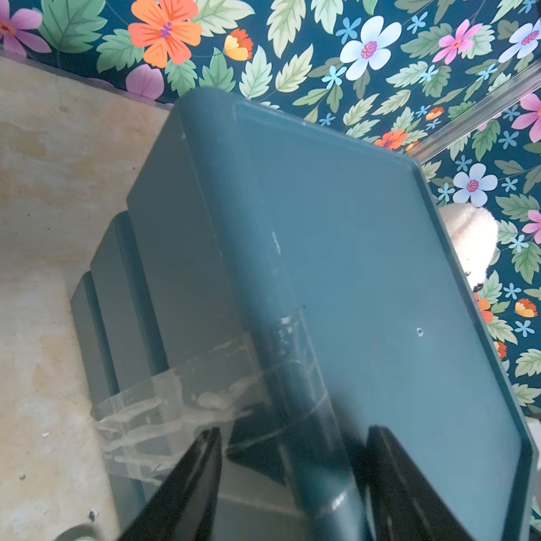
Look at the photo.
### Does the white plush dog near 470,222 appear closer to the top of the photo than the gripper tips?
yes

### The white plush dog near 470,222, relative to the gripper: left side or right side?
right

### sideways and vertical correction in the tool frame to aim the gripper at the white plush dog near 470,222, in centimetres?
23.9 right, then 4.2 down

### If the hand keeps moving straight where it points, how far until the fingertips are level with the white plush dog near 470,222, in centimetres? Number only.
34.1

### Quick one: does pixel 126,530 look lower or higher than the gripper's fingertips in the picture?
lower

